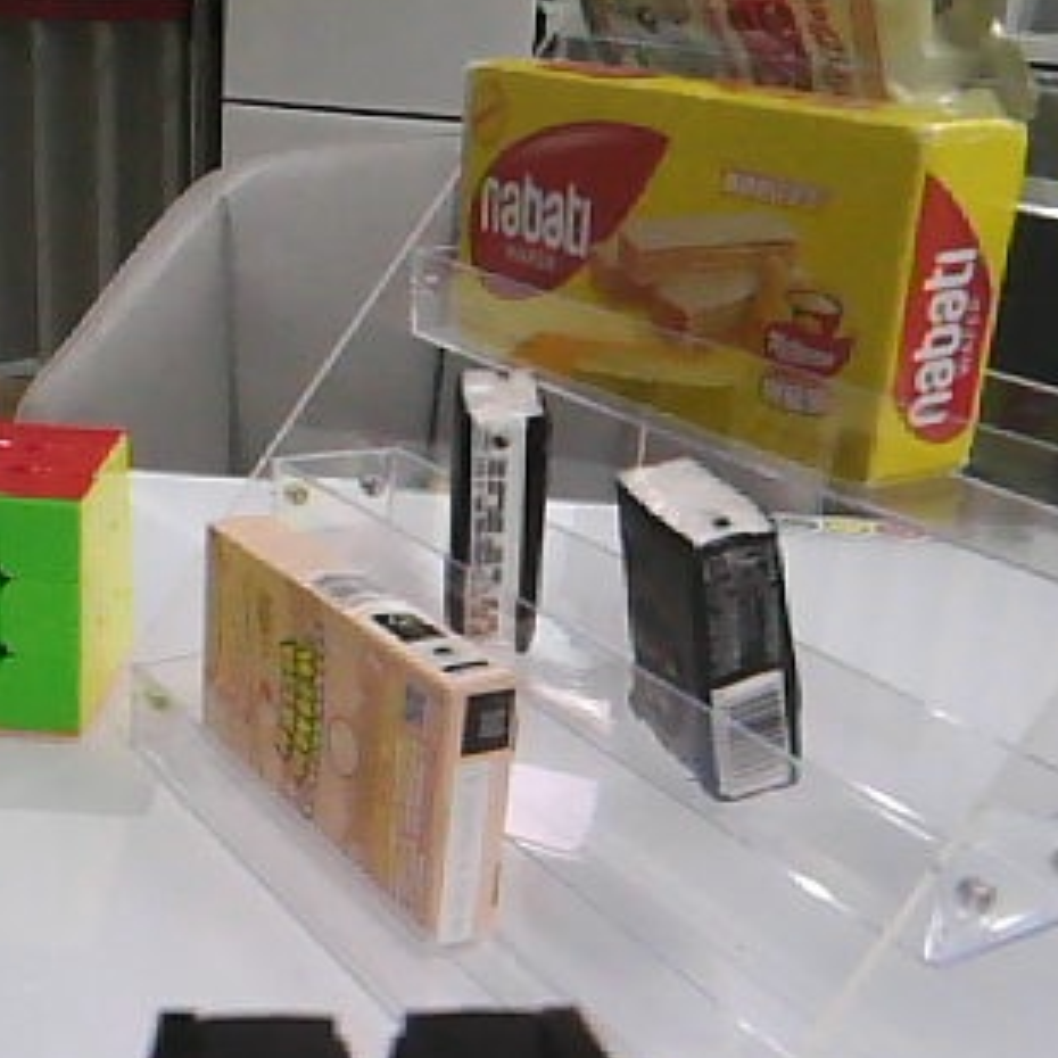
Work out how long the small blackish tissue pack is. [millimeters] 83 mm
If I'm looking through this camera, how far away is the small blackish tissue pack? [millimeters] 398 mm
